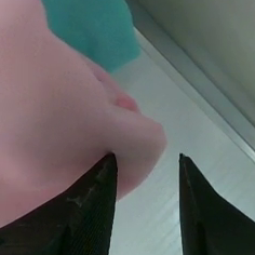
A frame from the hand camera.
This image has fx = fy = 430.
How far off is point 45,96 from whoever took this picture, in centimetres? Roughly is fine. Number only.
16
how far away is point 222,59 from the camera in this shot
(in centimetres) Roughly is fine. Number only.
22
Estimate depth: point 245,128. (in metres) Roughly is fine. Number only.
0.22
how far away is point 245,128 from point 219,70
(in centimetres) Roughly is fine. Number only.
3
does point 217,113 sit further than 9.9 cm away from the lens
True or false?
true
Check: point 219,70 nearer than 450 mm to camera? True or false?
true
